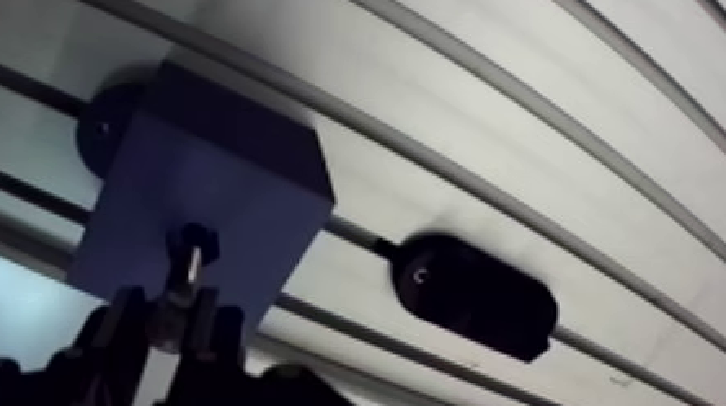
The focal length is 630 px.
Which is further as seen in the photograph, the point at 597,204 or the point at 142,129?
the point at 597,204

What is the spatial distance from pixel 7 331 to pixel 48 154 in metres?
0.102

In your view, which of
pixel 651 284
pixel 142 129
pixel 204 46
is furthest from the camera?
pixel 651 284

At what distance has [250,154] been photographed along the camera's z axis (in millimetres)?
209

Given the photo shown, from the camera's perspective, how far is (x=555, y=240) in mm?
329

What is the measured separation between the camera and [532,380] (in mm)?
370

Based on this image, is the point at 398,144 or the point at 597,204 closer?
the point at 398,144

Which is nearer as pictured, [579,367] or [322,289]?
[322,289]

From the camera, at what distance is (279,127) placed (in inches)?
9.84

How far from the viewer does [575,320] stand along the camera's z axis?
1.156 ft

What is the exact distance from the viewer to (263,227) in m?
0.214

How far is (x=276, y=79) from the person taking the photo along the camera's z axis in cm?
26.9

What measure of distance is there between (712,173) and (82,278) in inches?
12.91

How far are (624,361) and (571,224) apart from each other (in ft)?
0.439

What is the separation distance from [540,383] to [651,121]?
0.175 m

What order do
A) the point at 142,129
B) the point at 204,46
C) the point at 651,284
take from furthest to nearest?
the point at 651,284 → the point at 204,46 → the point at 142,129

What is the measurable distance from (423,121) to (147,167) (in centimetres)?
13.2

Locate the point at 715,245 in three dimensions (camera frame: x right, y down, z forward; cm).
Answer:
(22.8, 2.2, 35.5)

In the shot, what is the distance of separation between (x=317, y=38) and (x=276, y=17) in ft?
0.064

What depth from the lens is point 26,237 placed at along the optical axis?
0.275 m

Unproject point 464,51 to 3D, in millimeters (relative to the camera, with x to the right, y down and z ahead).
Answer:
(47, -69, 277)

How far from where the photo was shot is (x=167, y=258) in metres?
0.213

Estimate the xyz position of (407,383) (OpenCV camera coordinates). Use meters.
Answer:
(0.027, 0.105, 0.356)
